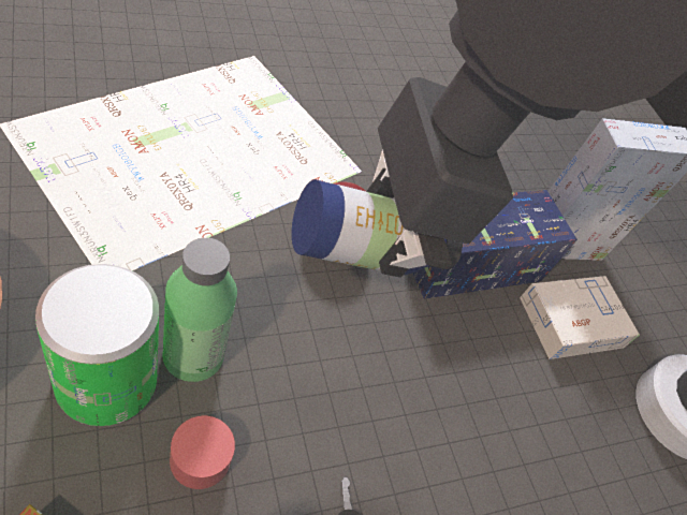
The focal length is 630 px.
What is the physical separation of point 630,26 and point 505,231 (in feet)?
1.133

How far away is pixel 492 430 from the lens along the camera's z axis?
0.545m

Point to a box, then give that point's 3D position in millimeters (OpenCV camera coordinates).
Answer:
(578,317), at (226, 57, 609)

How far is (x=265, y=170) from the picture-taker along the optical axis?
0.660 metres

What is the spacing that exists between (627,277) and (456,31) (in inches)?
19.04

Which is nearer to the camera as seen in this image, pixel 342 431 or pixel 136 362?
pixel 136 362

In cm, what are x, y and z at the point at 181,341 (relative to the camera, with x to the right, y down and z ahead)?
(-11.7, 6.1, 45.6)

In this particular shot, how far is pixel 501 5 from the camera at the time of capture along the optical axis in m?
0.270

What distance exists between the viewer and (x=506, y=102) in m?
0.325

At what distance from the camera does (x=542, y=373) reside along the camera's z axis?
0.594m

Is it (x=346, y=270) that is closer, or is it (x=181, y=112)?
(x=346, y=270)

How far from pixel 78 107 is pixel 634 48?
0.556 meters

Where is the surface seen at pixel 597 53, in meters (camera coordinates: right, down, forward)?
(0.106, -0.085, 0.263)

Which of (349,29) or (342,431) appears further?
(349,29)

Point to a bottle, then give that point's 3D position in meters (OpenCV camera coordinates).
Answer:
[199, 311], at (-0.097, 0.037, 0.426)

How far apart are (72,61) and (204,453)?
1.530ft

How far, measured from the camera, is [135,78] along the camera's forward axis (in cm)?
69.3

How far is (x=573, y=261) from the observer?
2.276ft

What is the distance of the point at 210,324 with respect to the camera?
1.436 feet
